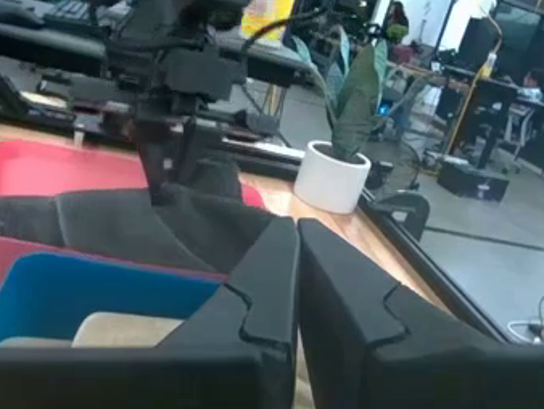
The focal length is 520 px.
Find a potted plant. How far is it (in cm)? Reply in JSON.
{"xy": [335, 165], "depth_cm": 71.4}
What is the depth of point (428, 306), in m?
0.068
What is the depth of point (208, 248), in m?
0.376
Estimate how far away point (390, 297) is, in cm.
7.1
